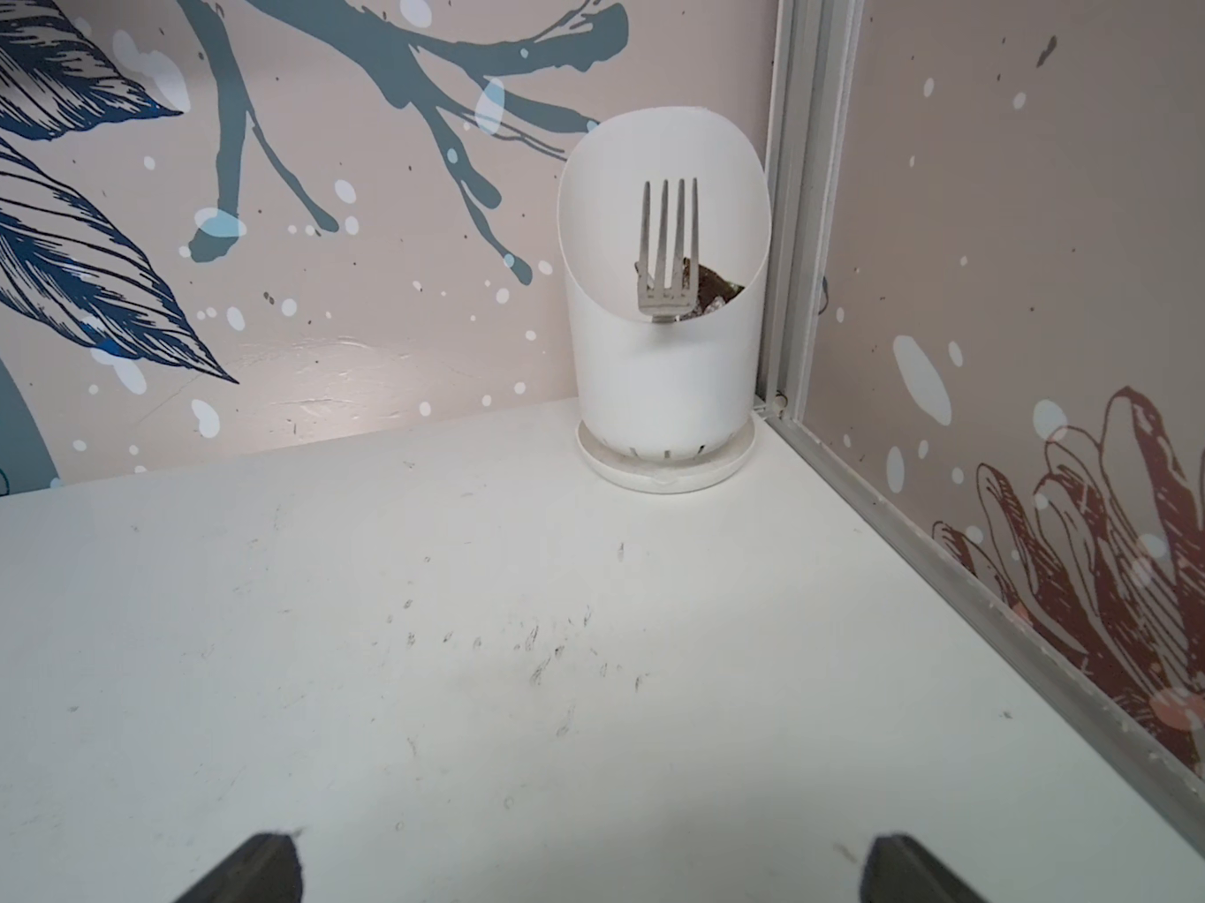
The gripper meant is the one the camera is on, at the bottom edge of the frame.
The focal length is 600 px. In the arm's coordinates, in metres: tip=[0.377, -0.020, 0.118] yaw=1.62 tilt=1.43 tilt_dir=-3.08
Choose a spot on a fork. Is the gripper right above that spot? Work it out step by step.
Fork: pixel (666, 292)
Going straight down, the gripper lands: below the image
Error right in the image ≈ 0.044 m
Error up in the image ≈ 0.270 m
Image right, in the arm's axes = (cos(yaw), sin(yaw)) = (cos(1.62), sin(1.62)) = (-0.049, 0.999)
Image up, in the arm's axes = (-sin(yaw), cos(yaw)) = (-0.999, -0.049)
Move = error right × image right + error up × image up = 0.044 × (-0.049, 0.999) + 0.270 × (-0.999, -0.049) = (-0.272, 0.031) m
Goal = tip + move = (0.377, -0.020) + (-0.272, 0.031) = (0.105, 0.011) m
Length of the move = √((-0.272)² + 0.031²) = 0.274 m
Lined up (within 0.02 m)? 0.274 ≥ 0.02, so no
